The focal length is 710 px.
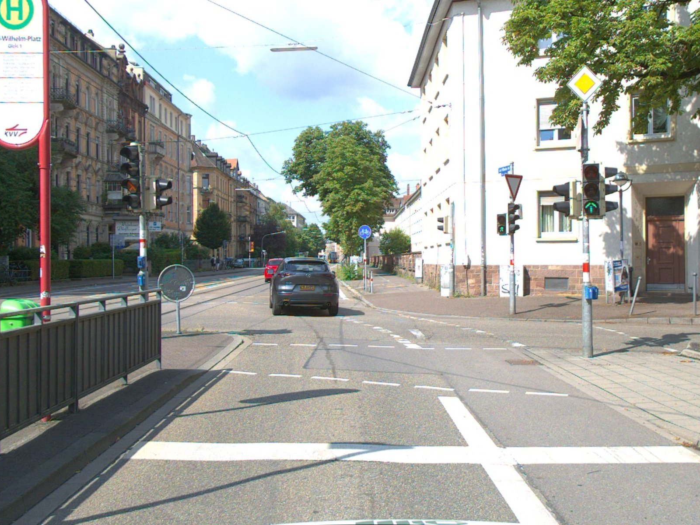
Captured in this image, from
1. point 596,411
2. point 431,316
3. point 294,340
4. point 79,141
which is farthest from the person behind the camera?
point 79,141

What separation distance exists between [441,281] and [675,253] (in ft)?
26.2

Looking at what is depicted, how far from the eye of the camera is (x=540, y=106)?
79.0 ft

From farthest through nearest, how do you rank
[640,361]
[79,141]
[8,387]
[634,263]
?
[79,141]
[634,263]
[640,361]
[8,387]

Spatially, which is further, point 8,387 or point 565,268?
point 565,268

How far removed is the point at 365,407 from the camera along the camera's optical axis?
24.3 ft

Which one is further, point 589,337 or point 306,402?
point 589,337

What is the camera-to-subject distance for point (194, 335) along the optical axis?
13479 mm

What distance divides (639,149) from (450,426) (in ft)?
61.2

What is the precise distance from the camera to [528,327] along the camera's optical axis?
15.8 m

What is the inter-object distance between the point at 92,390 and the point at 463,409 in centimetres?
376

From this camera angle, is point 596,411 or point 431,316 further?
point 431,316

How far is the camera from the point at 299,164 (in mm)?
63304

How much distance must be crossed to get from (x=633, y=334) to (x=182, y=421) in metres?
10.4

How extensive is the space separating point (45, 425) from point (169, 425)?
1065 mm

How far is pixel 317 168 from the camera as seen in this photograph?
6218 cm

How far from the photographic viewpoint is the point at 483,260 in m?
24.6

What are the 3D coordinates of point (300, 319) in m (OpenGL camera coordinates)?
(-1.26, -1.39, -18.03)

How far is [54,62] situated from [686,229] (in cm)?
2115

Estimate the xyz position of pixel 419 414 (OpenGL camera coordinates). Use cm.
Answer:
(72, -150, -731)

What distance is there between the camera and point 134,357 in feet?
26.8

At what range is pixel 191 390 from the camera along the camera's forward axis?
27.0 ft

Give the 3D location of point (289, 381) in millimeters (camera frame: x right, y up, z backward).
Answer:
(-761, -1437, -9003)
